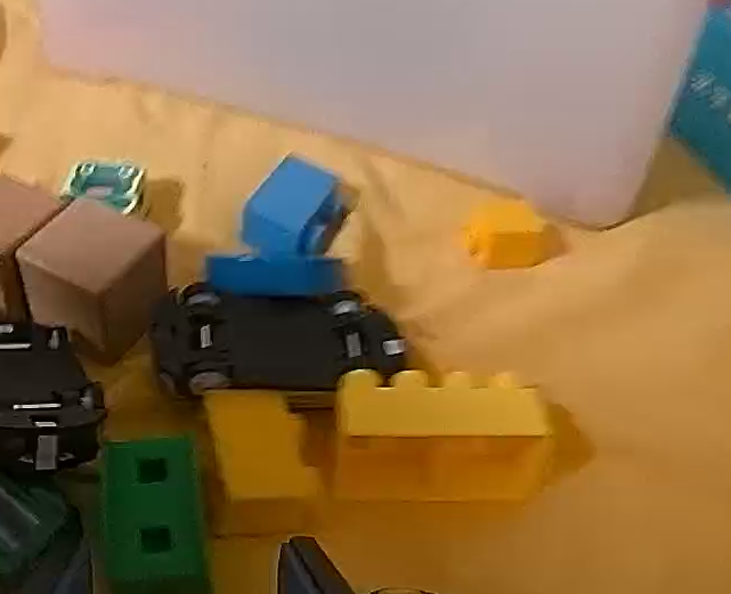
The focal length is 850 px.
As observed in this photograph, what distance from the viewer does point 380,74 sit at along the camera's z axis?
0.907ft

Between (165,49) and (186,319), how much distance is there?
137mm

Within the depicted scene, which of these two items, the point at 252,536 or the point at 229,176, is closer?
the point at 252,536

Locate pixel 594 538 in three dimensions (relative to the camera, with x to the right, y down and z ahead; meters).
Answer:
(0.056, 0.056, 0.192)

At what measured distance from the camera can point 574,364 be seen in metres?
0.23

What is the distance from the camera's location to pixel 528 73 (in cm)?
25.8

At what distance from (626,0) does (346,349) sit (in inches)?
5.15

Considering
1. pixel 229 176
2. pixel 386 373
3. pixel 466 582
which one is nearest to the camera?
pixel 466 582

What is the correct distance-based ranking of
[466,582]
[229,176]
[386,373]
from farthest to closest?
[229,176] → [386,373] → [466,582]

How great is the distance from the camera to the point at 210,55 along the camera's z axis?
0.29 m

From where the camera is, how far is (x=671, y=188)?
316 mm

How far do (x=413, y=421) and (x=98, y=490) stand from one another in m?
0.07

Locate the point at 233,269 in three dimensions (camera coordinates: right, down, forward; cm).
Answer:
(-3.4, -0.7, 21.9)

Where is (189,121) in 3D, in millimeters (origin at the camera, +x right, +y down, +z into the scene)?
(-61, -64, 296)

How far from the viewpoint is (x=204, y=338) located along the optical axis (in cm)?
20.3

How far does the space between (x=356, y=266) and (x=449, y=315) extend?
31 mm

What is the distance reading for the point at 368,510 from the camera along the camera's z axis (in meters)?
0.19

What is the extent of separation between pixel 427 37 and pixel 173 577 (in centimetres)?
18.1

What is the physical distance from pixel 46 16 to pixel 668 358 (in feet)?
0.84

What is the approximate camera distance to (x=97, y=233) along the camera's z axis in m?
0.21

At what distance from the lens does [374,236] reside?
26.4 centimetres

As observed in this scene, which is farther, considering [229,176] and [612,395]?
[229,176]

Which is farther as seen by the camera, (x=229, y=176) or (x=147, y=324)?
(x=229, y=176)
